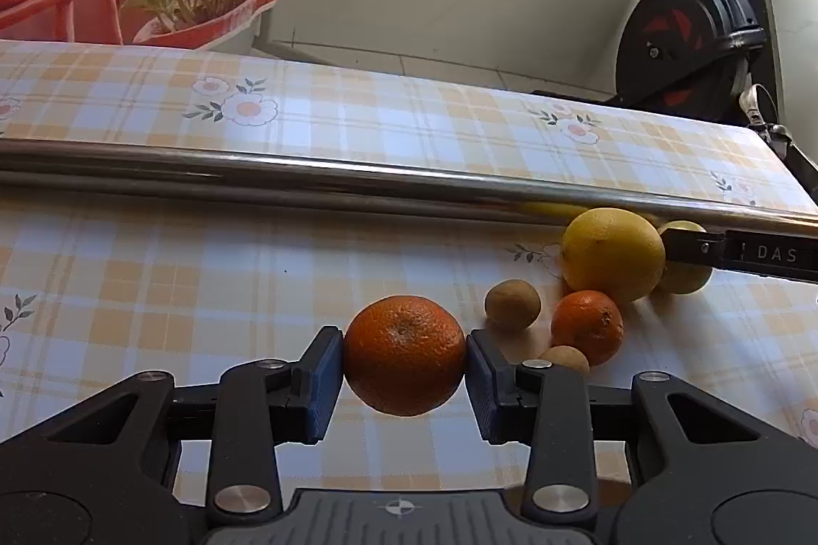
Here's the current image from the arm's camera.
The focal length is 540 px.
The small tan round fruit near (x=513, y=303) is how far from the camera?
Looks like 26.1 cm.
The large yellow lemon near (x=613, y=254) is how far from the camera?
Looks like 27.0 cm.
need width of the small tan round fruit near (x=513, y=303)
2.9 cm wide.
